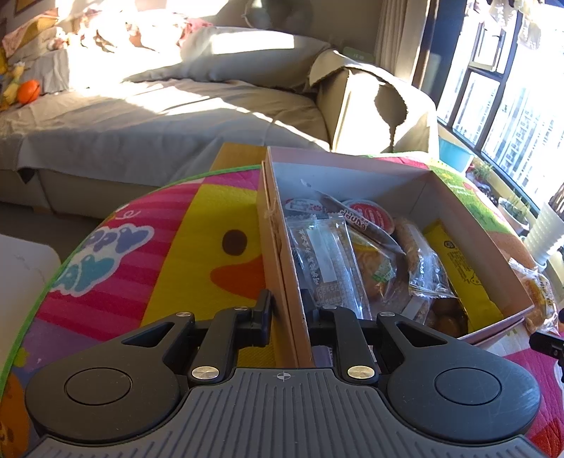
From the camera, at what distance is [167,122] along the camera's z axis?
63.0 centimetres

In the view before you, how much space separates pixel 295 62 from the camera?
0.988m

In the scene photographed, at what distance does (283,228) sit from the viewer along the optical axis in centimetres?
14.2

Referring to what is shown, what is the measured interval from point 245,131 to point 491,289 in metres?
0.635

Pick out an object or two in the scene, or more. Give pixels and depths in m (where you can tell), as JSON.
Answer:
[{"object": "pink cardboard box", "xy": [279, 240]}, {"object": "beige sofa", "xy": [176, 106], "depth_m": 0.705}, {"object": "colourful cartoon mat", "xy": [159, 247], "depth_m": 0.203}]

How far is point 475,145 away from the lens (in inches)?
91.47

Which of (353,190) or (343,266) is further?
(353,190)

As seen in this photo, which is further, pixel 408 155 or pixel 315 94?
pixel 315 94

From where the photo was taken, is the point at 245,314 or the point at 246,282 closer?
the point at 245,314

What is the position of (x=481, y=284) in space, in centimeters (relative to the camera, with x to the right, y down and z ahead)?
(17.5, 4.5, 18.2)

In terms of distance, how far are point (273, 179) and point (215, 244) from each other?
77mm

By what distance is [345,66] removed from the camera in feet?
1.989

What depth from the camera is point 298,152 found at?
231mm

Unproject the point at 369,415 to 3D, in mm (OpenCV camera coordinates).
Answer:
(18, 38, 43)

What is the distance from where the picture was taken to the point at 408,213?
0.940ft

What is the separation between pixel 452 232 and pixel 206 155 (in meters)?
0.602

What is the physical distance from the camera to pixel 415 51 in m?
0.725

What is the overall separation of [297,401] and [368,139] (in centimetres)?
69.0
